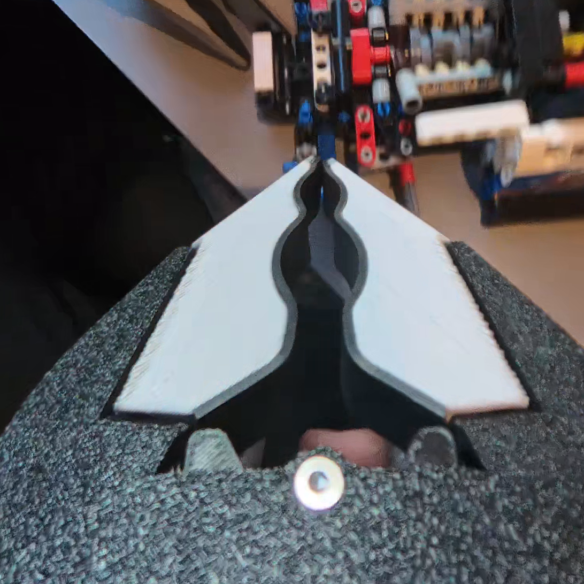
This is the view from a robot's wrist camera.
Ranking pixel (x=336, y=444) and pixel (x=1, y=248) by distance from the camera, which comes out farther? Pixel (x=1, y=248) is farther.
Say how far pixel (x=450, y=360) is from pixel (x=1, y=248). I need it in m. It's about 0.344 m.
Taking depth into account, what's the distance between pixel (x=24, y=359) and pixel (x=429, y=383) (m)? Around 0.309 m.
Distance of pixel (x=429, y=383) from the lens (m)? Pixel (x=429, y=383) sits about 0.070 m away.
